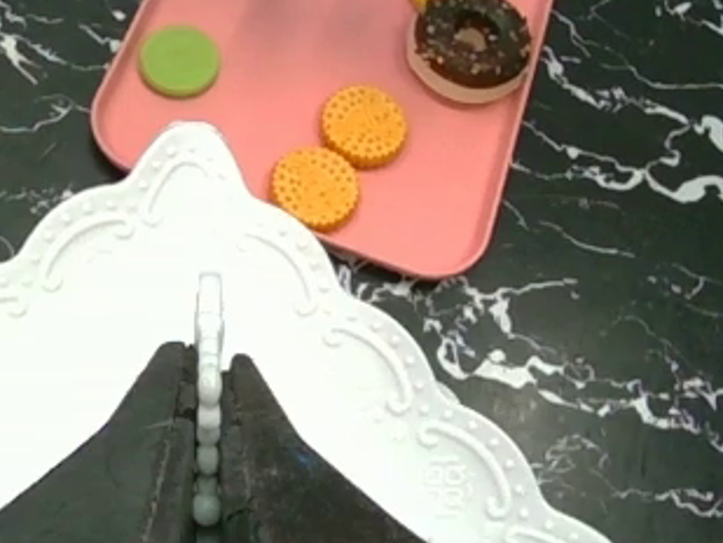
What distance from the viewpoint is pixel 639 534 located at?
1.677ft

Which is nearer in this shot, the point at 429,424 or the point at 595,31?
the point at 429,424

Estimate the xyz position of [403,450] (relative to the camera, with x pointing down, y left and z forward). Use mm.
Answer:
(37, -8, 213)

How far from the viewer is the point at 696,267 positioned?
0.579 meters

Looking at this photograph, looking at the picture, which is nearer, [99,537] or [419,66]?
[99,537]

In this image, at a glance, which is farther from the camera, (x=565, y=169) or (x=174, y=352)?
(x=565, y=169)

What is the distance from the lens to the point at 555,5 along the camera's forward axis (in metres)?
0.631

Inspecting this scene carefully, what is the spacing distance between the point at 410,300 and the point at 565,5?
0.738 ft

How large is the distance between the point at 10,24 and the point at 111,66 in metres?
0.064

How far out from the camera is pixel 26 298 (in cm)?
20.5

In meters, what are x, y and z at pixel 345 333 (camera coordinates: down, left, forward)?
(0.013, 0.004, 0.220)

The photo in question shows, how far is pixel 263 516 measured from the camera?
85 millimetres

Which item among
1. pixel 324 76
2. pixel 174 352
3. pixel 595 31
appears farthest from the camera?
pixel 595 31

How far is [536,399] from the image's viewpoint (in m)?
0.527

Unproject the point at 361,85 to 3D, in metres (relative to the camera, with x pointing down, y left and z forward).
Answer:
(-0.103, 0.001, 0.561)

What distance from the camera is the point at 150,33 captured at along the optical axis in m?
0.550

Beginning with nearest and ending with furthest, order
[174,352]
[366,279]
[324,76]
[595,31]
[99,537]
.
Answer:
[99,537]
[174,352]
[366,279]
[324,76]
[595,31]

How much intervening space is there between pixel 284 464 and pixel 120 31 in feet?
1.641

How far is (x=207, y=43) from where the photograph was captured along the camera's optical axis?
55.5cm

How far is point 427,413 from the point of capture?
0.709 feet

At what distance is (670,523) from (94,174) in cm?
33.6

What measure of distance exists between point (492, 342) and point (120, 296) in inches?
13.55

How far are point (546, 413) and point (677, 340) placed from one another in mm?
87
